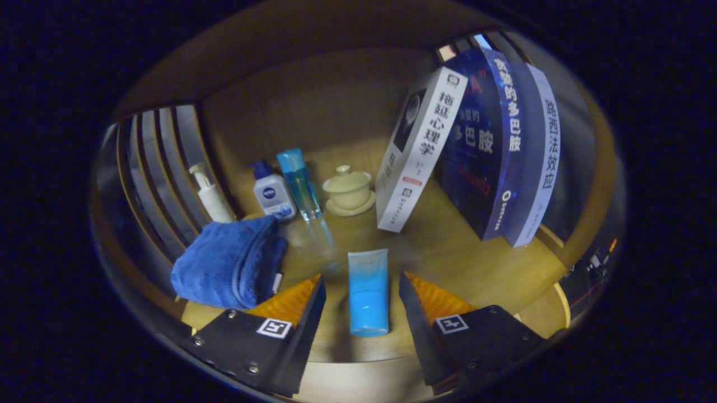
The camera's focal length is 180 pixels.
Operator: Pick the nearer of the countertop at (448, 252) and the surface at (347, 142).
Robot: The countertop at (448, 252).
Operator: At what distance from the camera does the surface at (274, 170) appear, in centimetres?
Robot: 33.0 cm.
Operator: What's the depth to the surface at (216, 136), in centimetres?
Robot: 27.2 cm.
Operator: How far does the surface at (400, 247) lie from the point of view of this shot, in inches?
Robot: 8.7 in.
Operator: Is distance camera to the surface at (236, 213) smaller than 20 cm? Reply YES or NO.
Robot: NO.
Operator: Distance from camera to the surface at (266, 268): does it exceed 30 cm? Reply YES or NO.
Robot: NO.
